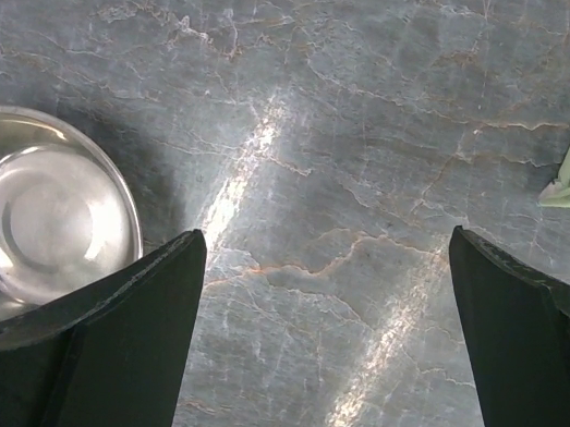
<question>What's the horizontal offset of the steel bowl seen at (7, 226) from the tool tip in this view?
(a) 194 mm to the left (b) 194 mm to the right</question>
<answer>(a) 194 mm to the left</answer>
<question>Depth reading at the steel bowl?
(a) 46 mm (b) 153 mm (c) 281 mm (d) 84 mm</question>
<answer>(c) 281 mm</answer>
